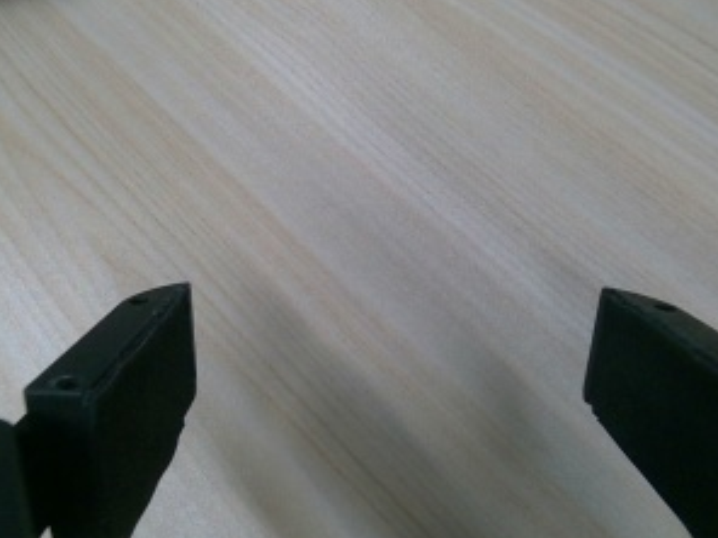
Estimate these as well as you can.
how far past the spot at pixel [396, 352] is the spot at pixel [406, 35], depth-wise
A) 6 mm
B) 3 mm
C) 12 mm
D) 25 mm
D) 25 mm
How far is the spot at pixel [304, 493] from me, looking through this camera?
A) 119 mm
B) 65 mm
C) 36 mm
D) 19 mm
A) 119 mm
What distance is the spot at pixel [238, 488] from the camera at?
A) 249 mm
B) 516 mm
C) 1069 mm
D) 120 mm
D) 120 mm
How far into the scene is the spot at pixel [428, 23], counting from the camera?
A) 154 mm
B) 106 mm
A) 154 mm
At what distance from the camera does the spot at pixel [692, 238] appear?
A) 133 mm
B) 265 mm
A) 133 mm
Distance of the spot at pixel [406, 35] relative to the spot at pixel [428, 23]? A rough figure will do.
8 mm
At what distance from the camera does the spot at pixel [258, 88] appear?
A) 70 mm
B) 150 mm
B) 150 mm
